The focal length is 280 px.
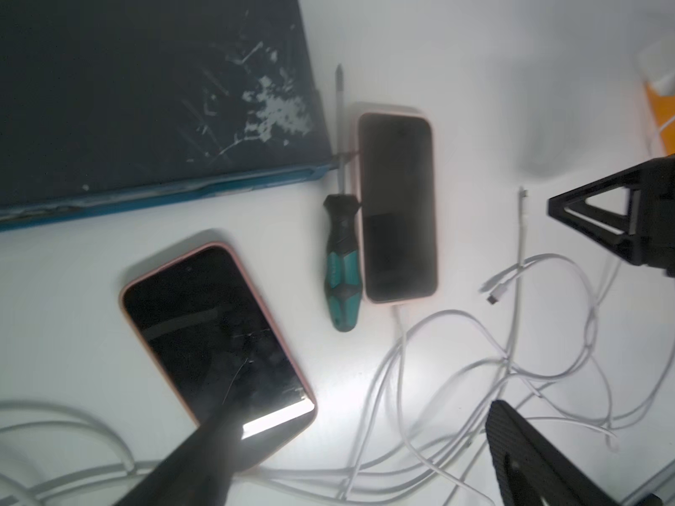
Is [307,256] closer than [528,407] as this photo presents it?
Yes

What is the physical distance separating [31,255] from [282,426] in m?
0.191

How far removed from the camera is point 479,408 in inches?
10.83

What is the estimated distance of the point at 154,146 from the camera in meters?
0.165

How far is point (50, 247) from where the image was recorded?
19.2cm

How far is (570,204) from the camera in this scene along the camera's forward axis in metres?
0.222

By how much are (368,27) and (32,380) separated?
0.333 meters

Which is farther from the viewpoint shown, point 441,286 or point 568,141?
point 568,141

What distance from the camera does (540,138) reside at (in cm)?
28.7

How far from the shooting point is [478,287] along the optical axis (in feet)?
0.893

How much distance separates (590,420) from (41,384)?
0.521 meters

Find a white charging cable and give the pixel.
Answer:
(403,339)

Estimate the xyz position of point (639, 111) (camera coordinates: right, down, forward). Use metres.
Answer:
(0.388, -0.170, 0.327)

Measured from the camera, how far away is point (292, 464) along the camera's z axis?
231 millimetres

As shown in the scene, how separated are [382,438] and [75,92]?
0.303 metres

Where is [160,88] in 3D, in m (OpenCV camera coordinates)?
(-0.096, -0.084, 0.165)

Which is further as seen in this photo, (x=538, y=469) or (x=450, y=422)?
(x=450, y=422)

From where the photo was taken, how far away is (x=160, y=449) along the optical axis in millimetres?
209
